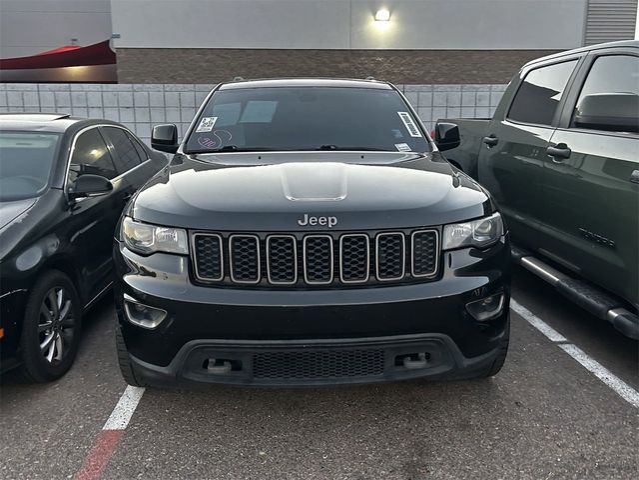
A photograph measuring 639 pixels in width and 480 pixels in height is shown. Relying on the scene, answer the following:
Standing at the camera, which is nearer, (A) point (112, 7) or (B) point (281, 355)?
(B) point (281, 355)

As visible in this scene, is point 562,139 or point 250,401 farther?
point 562,139

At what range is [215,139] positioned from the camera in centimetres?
360

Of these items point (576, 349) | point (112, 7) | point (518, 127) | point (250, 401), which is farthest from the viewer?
point (112, 7)

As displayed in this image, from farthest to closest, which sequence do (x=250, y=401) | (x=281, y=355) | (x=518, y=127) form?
(x=518, y=127) > (x=250, y=401) > (x=281, y=355)

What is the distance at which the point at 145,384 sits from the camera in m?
2.56

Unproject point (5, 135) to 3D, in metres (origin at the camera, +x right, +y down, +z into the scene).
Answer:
(-2.15, -0.72, 3.76)

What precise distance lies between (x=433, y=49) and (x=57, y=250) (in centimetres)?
1299

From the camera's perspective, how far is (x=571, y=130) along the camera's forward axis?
11.9 feet

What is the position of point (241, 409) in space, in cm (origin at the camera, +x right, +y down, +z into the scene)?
(-41, 88, 286)

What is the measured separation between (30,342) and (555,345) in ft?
10.3

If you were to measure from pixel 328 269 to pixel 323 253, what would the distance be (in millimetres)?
73

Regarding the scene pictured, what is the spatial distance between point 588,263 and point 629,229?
48cm

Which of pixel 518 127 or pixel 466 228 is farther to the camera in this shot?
pixel 518 127

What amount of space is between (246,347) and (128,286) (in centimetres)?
61

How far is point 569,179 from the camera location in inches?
138

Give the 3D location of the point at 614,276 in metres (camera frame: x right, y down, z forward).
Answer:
(1.69, 0.21, 3.14)

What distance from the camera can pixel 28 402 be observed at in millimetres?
2973

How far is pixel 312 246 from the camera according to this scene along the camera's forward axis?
236 centimetres

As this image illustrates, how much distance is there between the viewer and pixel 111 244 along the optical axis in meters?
4.05

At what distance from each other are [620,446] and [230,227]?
2.05 meters

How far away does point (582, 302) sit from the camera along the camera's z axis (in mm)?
3338

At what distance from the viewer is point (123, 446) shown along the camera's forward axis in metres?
2.56
